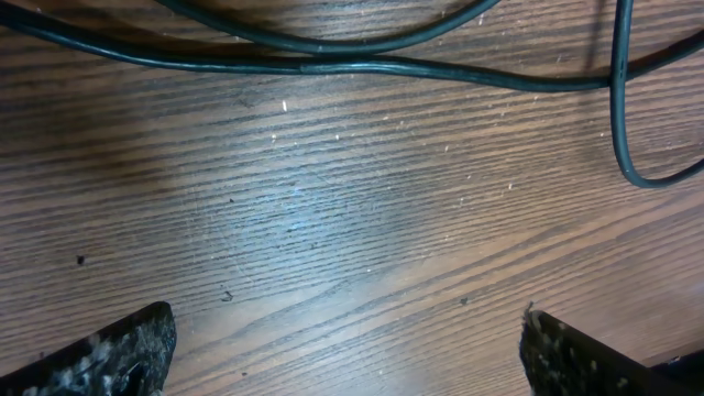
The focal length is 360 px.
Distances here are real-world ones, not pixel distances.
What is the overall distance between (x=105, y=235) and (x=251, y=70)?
73 mm

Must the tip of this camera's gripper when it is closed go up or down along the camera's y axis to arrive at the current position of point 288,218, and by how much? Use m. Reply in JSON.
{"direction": "up", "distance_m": 0.027}

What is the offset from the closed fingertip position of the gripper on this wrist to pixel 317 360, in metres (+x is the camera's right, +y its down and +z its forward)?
(-0.017, 0.048, 0.085)

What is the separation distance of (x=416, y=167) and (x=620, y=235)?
0.453 ft

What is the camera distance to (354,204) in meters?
0.133

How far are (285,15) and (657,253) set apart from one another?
0.244 meters

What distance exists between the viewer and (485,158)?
0.138 m

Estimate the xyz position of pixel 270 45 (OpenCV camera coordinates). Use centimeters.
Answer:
(-2.2, -4.1, 9.6)

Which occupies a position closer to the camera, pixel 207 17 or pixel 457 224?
pixel 207 17

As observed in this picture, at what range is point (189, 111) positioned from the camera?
101 millimetres

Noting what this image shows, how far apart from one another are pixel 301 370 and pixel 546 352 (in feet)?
0.434

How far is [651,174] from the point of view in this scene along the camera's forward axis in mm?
169

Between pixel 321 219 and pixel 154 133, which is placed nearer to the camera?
pixel 154 133

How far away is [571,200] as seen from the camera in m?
0.164

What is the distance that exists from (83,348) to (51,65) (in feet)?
0.224

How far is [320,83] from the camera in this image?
106mm

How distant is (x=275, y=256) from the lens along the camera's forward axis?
0.451ft

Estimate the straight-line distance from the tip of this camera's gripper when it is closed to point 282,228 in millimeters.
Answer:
49

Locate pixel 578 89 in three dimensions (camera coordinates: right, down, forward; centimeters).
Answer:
(8.2, -4.0, 13.0)

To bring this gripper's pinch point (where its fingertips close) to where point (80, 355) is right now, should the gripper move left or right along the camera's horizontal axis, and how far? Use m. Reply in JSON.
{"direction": "left", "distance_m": 0.048}

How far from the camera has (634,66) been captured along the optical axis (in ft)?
0.432

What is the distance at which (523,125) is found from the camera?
134mm

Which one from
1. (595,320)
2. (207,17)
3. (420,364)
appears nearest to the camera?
(207,17)

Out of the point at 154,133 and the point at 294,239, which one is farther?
the point at 294,239

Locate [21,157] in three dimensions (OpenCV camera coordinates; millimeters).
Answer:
(-90, -11, 96)

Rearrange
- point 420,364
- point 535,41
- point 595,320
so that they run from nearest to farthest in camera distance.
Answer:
1. point 535,41
2. point 420,364
3. point 595,320

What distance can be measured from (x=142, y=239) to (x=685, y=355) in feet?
1.425
